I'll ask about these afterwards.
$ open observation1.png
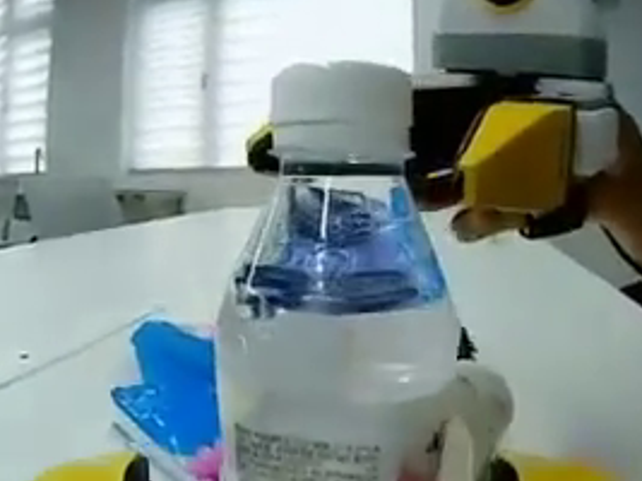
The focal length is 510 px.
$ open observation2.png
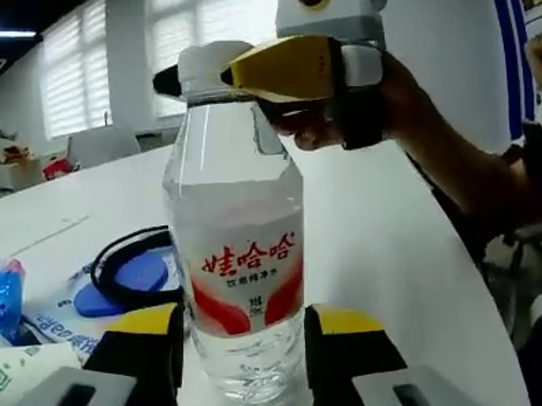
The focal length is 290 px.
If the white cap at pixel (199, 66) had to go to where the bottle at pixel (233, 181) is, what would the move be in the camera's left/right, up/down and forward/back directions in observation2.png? 1.3cm right, 4.1cm down, 0.5cm back
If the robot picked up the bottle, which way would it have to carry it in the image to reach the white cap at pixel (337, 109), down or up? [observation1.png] up
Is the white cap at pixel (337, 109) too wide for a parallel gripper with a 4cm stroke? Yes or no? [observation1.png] no
